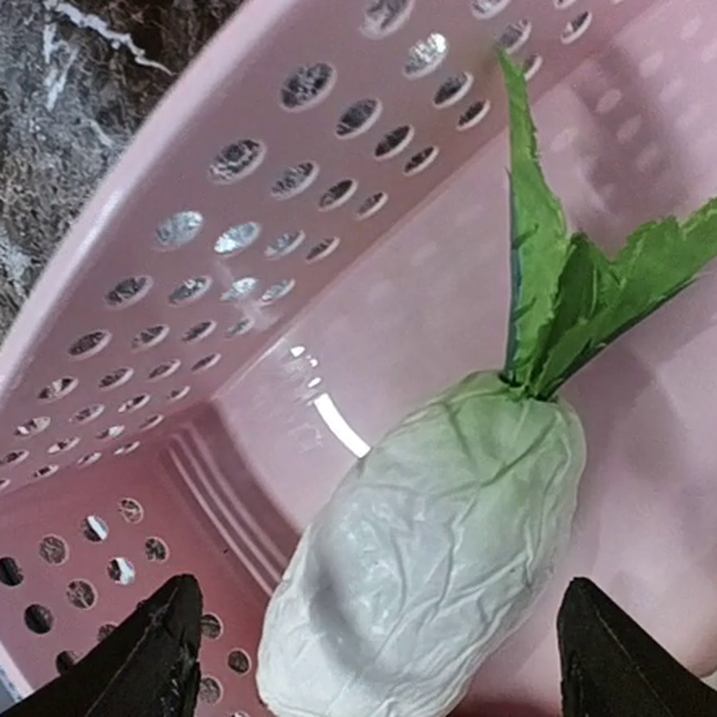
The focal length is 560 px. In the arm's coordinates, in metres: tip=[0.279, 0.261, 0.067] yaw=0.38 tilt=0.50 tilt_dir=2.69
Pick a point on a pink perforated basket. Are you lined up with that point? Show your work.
Pink perforated basket: pixel (281, 274)
Where the gripper would land: (382, 608)
Gap right in the picture ≈ -0.031 m
Gap up in the picture ≈ 0.062 m
Picture right, in the arm's axes = (cos(yaw), sin(yaw)) = (cos(0.38), sin(0.38)) = (0.929, 0.371)
Picture up, in the arm's axes = (-sin(yaw), cos(yaw)) = (-0.371, 0.929)
Move = gap right × picture right + gap up × picture up = -0.031 × (0.929, 0.371) + 0.062 × (-0.371, 0.929) = (-0.052, 0.046) m
New position = tip + move = (0.279, 0.261) + (-0.052, 0.046) = (0.227, 0.307) m
Distance to move = √((-0.052)² + 0.046²) = 0.069 m
Lined up (within 0.02 m)? 0.069 ≥ 0.02, so no
